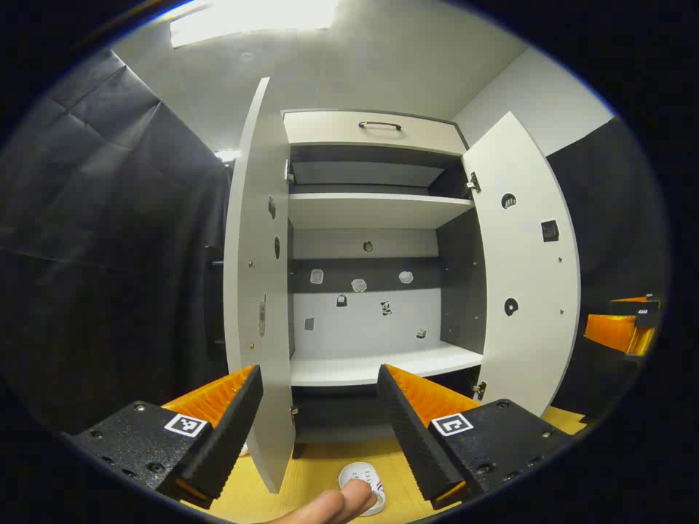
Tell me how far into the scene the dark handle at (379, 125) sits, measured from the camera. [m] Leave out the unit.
0.543
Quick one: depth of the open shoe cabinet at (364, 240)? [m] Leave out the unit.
0.737
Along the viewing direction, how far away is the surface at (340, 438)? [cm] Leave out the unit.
39.7
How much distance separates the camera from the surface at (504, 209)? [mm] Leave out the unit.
412
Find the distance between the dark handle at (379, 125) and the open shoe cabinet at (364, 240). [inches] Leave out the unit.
16.0
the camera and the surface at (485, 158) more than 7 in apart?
yes
